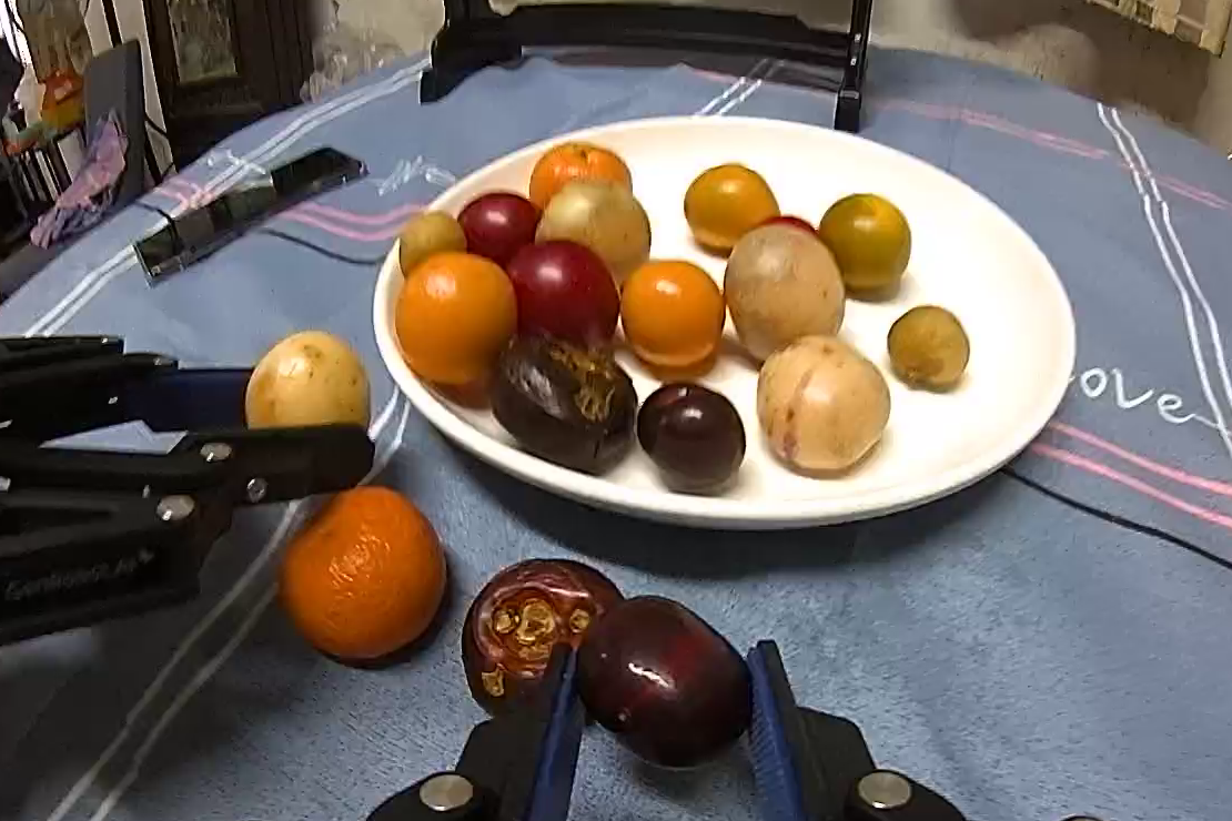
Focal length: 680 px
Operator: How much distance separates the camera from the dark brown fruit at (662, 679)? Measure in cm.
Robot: 10.1 centimetres
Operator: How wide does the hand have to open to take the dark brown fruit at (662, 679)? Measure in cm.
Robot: 3.0 centimetres
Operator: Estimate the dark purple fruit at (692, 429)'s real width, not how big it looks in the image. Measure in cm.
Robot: 2.5 centimetres
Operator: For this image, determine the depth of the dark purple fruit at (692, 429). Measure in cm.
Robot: 17.3 centimetres
